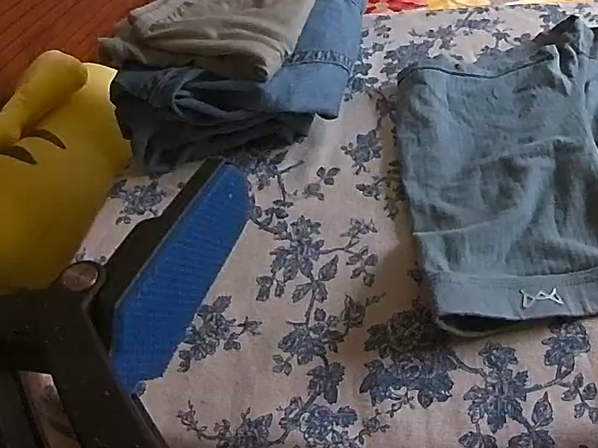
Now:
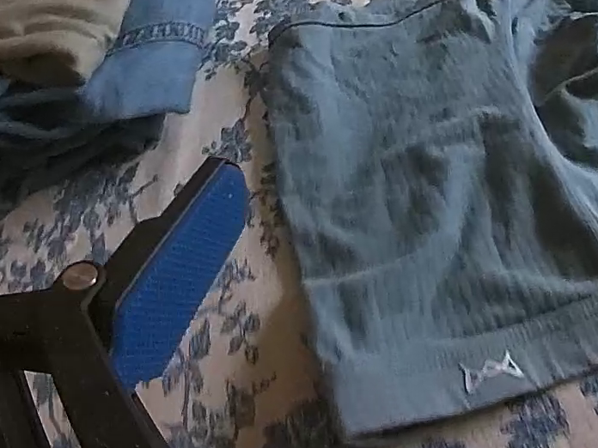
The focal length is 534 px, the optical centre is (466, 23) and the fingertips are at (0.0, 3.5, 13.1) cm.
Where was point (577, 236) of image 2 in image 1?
out of view
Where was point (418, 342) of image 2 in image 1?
[494, 273]
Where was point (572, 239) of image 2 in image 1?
out of view
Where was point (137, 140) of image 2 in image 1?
[290, 133]
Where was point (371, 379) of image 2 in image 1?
[461, 285]
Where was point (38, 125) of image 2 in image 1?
[218, 107]
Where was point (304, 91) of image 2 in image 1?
[426, 114]
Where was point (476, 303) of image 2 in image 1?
[537, 257]
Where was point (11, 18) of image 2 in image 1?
[205, 26]
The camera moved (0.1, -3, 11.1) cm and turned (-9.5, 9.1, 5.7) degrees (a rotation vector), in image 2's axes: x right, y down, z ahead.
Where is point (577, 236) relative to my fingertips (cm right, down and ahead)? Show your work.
Same point in image 1: out of view, so can't triangulate
Estimated depth ≈ 21.3 cm
Right of the camera ≈ 4.8 cm
Down from the camera ≈ 9.2 cm
Offset = (right, down, depth) − fingertips = (4.8, 9.2, 21.3) − (0.0, 3.5, 13.1) = (4.8, 5.7, 8.2) cm
Is that point where the fingertips would close? no
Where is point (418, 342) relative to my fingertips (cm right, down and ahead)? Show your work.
Same point in image 1: (494, 273)
Lens distortion: too large to triangulate
Estimated depth ≈ 17.5 cm
Right of the camera ≈ -1.8 cm
Down from the camera ≈ 12.0 cm
Offset = (right, down, depth) − fingertips = (-1.8, 12.0, 17.5) − (0.0, 3.5, 13.1) = (-1.8, 8.5, 4.4) cm
Is that point where the fingertips would close? no
